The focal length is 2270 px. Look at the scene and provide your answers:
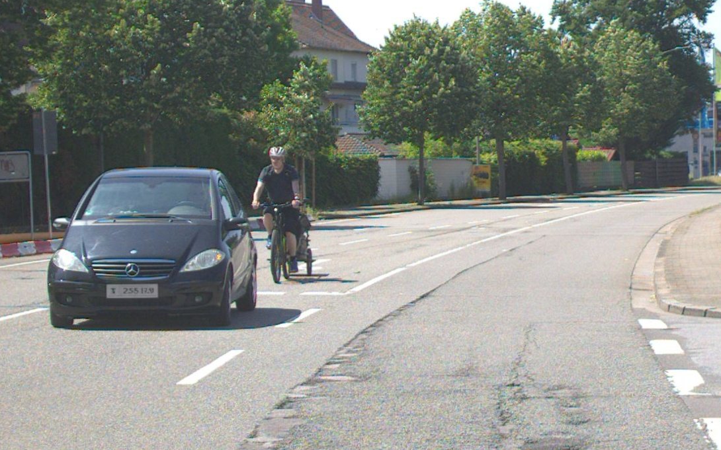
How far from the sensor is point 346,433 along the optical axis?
43.5 feet

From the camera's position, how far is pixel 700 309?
80.1ft

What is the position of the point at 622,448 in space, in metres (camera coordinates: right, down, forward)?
(1.44, 1.22, 12.46)

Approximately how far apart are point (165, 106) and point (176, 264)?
40.7m

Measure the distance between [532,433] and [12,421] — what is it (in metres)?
3.29

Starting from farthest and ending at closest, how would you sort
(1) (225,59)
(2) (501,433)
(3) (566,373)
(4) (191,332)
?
(1) (225,59) → (4) (191,332) → (3) (566,373) → (2) (501,433)

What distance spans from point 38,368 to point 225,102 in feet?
162

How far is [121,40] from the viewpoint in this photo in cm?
6240

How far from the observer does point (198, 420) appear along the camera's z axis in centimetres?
1401

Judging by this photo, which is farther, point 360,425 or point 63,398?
point 63,398

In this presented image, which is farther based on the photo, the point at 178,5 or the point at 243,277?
the point at 178,5

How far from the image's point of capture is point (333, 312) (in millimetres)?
24638

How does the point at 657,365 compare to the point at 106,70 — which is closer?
the point at 657,365

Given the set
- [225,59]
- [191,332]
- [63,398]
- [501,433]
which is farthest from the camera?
[225,59]

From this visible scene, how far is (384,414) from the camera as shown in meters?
14.2

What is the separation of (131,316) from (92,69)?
40.6 meters

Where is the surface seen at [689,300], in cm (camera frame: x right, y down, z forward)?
(368, 84, 2528)

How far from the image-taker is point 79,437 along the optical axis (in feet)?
43.3

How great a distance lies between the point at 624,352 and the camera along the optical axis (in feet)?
60.7

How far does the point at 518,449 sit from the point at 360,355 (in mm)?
6360

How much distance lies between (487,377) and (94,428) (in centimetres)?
387

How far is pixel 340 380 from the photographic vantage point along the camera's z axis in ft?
54.4

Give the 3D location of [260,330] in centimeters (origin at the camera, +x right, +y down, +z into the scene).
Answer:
(-95, 100, 2167)
